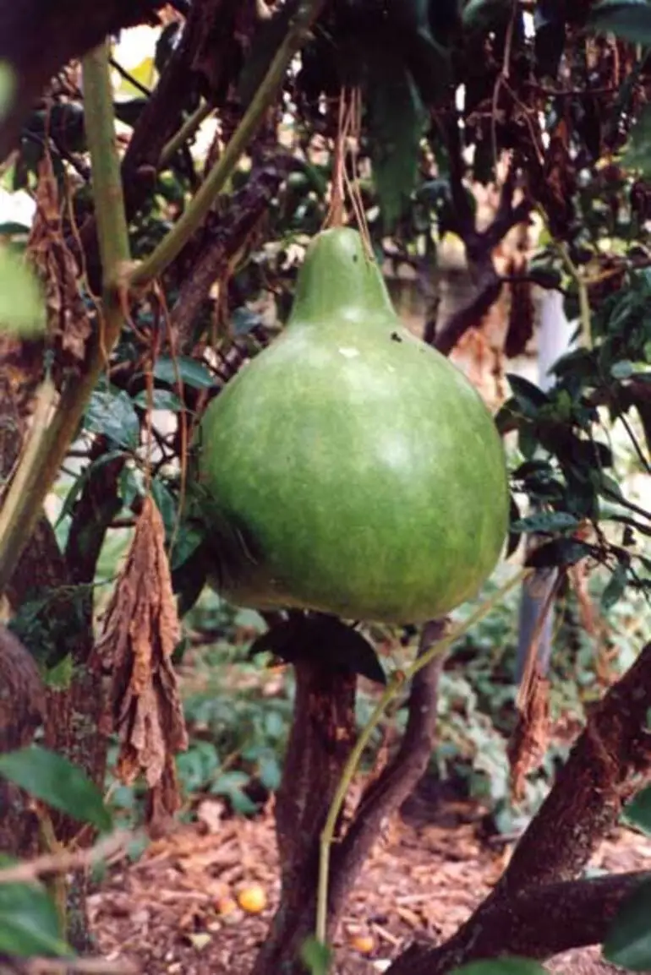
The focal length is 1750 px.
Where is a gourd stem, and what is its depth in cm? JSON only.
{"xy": [374, 723], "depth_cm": 145.5}
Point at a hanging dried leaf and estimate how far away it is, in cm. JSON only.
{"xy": [145, 667], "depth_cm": 112.8}
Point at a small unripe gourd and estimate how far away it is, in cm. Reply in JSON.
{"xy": [352, 460], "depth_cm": 122.1}
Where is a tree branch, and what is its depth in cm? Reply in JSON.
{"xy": [393, 772], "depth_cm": 171.5}
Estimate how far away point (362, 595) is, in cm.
123.5
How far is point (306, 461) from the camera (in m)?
1.225
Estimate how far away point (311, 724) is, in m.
1.617
